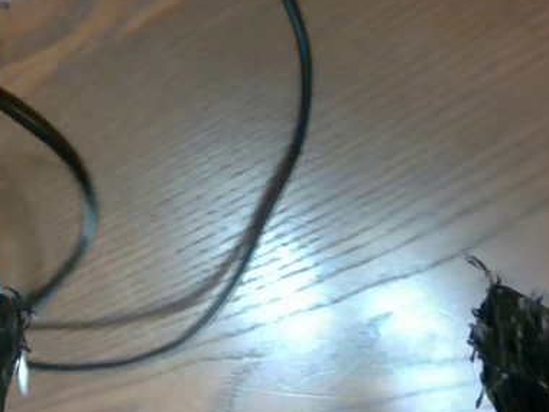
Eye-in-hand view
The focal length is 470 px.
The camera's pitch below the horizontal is 66 degrees.
